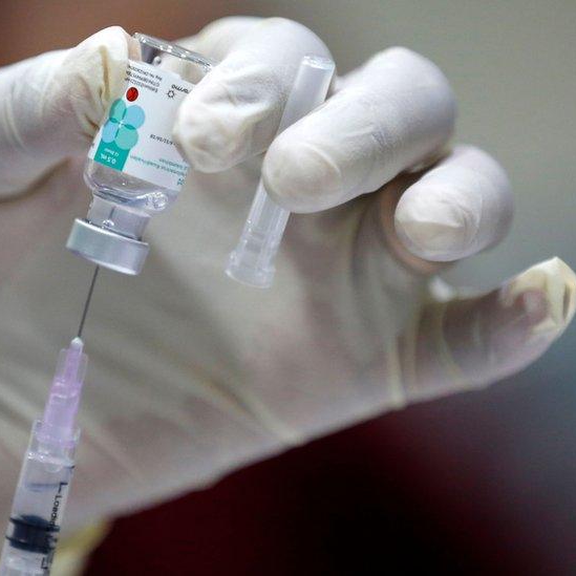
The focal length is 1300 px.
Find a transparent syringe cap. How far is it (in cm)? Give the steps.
Position in the image: (264, 208)
Edge pixels: (246, 283), (319, 55)
Apparent size = sqrt((319 - 246)^2 + (283 - 55)^2) = 239 px
Real size ≈ 3.7 cm
Depth = focal length * real size / apparent size = 1300 * 3.7 / 239 = 20.1 cm
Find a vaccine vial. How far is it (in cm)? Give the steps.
Position in the image: (136, 157)
Edge pixels: (103, 267), (172, 44)
Apparent size = sqrt((172 - 103)^2 + (267 - 44)^2) = 233 px
Real size ≈ 3.4 cm
Depth = focal length * real size / apparent size = 1300 * 3.4 / 233 = 19.0 cm
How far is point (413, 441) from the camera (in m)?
0.288
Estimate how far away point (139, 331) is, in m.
0.248
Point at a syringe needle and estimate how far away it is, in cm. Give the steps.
Position in the image: (87, 300)
Edge pixels: (79, 337), (97, 267)
Apparent size = sqrt((97 - 79)^2 + (337 - 267)^2) = 72 px
Real size ≈ 1.3 cm
Depth = focal length * real size / apparent size = 1300 * 1.3 / 72 = 23.5 cm
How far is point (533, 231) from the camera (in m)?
0.236
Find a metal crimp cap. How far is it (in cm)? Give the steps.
Position in the image: (107, 248)
Edge pixels: (69, 234), (144, 261)
Apparent size = sqrt((144 - 69)^2 + (261 - 234)^2) = 80 px
Real size ≈ 1.2 cm
Depth = focal length * real size / apparent size = 1300 * 1.2 / 80 = 19.5 cm
